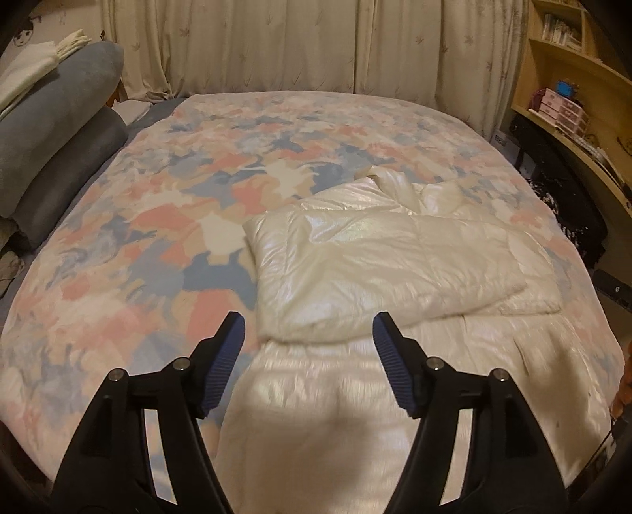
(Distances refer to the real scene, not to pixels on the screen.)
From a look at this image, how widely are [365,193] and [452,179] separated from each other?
409mm

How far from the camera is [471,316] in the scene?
1.017ft

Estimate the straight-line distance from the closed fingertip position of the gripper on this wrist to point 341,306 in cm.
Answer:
13.9

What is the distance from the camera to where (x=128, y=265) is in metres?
0.35

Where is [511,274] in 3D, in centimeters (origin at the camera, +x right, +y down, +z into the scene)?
(33.4, 4.1, 30.3)

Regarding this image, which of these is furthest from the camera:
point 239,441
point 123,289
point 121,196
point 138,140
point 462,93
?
point 462,93

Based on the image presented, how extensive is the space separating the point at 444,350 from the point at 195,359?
0.32 meters

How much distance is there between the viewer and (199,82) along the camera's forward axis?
1.25 m

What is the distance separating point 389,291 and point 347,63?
1478mm

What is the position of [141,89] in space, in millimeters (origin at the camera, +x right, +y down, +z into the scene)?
(-1148, -1078, 1062)

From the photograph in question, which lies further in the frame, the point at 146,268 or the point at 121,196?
the point at 121,196

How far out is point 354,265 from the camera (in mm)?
297

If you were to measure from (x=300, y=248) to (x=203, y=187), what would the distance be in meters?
0.34

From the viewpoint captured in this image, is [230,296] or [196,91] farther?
[196,91]

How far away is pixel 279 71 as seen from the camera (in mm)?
1215

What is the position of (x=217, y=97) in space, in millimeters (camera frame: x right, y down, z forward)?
(-531, -861, 1104)

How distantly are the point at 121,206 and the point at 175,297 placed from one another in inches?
14.18

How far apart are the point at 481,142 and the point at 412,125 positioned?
1.504ft

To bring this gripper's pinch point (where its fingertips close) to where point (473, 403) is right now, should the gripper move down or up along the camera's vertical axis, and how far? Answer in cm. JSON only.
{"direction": "down", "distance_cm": 2.2}

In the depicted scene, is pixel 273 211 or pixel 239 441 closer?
pixel 239 441

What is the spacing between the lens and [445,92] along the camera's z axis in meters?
1.16

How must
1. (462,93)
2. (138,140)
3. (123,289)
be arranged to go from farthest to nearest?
1. (462,93)
2. (138,140)
3. (123,289)

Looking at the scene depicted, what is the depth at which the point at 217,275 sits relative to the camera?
14.08 inches

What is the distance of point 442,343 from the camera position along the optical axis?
285 mm

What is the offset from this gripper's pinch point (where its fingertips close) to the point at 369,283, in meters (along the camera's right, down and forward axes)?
(0.068, 0.005, 0.148)

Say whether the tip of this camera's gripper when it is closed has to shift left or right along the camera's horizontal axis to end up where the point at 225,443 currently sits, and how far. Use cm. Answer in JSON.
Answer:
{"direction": "left", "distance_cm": 9.5}

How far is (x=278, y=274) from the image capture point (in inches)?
11.85
